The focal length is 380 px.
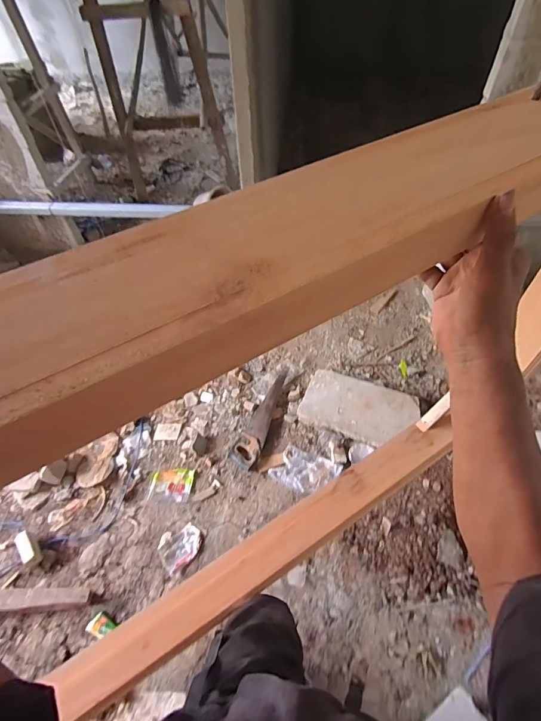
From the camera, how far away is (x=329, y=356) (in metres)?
1.835

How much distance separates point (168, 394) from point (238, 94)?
1801 millimetres

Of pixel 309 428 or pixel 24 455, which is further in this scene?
pixel 309 428

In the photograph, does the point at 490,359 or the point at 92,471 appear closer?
the point at 490,359

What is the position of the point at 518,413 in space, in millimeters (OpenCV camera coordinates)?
(195, 42, 301)

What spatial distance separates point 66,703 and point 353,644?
811mm

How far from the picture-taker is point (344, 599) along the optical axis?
4.062 ft

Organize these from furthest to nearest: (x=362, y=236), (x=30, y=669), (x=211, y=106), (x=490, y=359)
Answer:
(x=211, y=106) > (x=30, y=669) > (x=490, y=359) > (x=362, y=236)

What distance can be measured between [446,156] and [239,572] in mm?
894

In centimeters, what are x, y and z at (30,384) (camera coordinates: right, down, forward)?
(-11.2, 1.1, 17.9)

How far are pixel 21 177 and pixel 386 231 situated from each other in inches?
92.38

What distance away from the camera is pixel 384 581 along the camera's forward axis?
1259 millimetres

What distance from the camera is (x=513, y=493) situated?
300mm

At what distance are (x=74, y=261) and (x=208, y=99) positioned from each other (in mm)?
2287

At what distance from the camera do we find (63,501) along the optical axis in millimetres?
1494

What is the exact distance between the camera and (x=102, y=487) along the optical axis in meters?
1.524

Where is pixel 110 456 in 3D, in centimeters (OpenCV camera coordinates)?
(-66.8, 40.1, 160.0)

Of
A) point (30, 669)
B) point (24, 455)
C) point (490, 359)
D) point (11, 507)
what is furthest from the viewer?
point (11, 507)

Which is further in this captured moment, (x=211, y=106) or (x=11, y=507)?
(x=211, y=106)

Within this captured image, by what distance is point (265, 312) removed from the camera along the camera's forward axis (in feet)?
0.689

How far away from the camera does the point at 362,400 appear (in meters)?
1.594

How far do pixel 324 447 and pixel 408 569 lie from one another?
50.4 cm

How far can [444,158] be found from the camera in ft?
0.959
